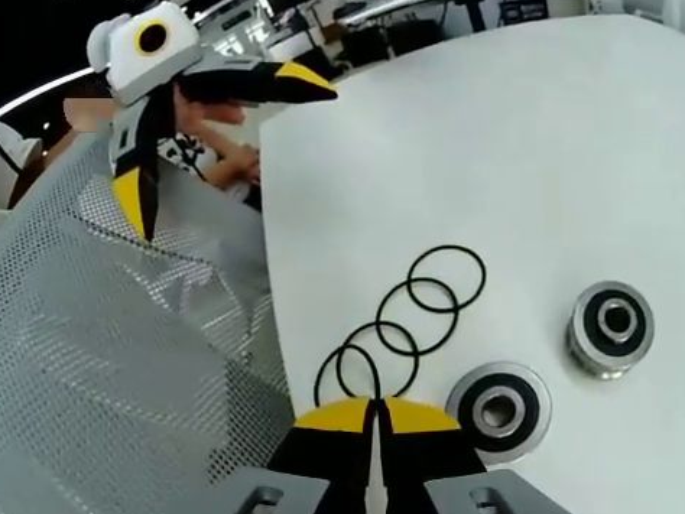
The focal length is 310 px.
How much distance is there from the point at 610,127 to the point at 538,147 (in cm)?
8.6

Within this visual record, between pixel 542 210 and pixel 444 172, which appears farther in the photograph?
pixel 444 172

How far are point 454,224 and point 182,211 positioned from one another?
0.208m

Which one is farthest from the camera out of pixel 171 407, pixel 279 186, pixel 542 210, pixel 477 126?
pixel 279 186

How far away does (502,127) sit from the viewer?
0.224 metres

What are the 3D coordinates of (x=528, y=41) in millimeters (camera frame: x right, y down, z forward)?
(310, -376, 356)

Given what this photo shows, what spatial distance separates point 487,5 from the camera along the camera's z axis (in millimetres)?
1261

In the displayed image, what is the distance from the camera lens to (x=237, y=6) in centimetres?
348.2

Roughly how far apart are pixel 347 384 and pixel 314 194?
17.2 centimetres

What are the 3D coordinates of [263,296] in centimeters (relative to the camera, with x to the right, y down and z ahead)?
(-6.2, 3.1, 23.3)

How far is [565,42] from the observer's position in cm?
31.6

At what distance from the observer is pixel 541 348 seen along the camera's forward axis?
0.114 metres

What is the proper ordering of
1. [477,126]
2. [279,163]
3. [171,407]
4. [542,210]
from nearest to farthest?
1. [171,407]
2. [542,210]
3. [477,126]
4. [279,163]

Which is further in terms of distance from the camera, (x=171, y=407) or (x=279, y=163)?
(x=279, y=163)

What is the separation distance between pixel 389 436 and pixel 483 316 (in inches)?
3.37

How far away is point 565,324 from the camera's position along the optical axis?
0.114m

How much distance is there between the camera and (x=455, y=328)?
14.0 centimetres

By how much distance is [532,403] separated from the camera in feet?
0.287

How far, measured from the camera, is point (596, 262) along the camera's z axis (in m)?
0.122

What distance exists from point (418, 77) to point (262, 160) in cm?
24.6

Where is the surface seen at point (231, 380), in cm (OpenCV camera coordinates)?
(-7.0, 7.6, 17.0)

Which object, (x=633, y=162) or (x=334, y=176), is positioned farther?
(x=334, y=176)

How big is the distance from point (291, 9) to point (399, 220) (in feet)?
13.245
